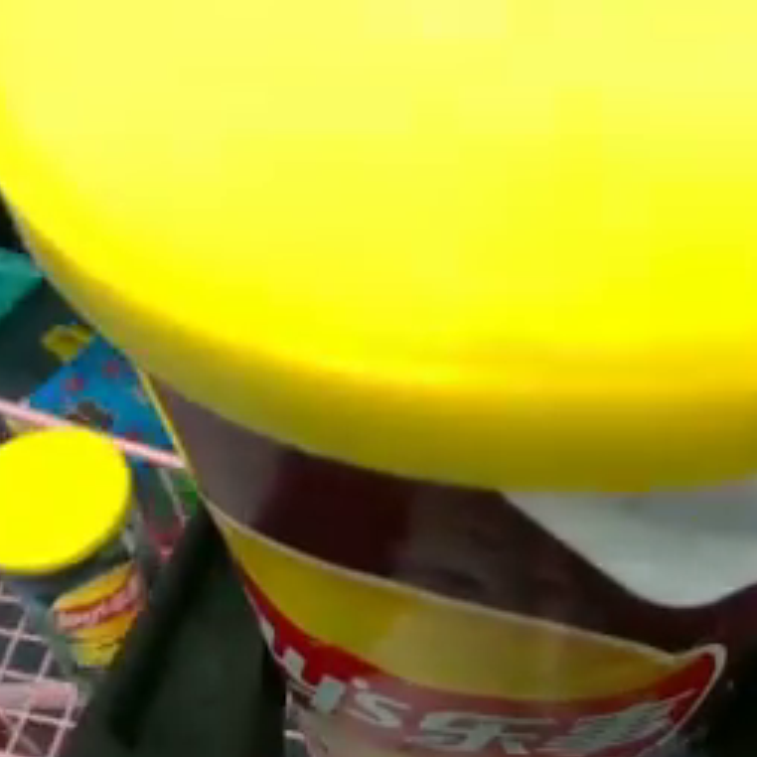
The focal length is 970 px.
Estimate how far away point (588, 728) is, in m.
0.076
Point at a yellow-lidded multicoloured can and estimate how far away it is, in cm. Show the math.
Position in the image: (43, 505)
Edges: (16, 586), (130, 490)
Apparent span = √((130 - 16)² + (586 - 490)²) = 149 px
True span ≈ 5.9 cm
Depth = focal length · true span / apparent span = 970 · 5.9 / 149 = 38.4 cm
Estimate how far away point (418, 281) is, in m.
0.043
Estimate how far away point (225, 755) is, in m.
0.077
